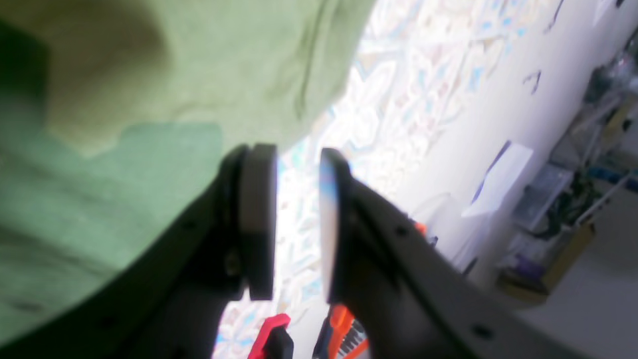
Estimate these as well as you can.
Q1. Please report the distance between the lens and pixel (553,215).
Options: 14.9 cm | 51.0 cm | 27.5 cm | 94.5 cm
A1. 94.5 cm

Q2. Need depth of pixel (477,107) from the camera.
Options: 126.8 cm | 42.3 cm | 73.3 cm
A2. 42.3 cm

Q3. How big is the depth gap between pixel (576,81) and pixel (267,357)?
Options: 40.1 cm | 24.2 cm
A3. 40.1 cm

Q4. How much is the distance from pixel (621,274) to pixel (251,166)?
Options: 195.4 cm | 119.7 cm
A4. 195.4 cm

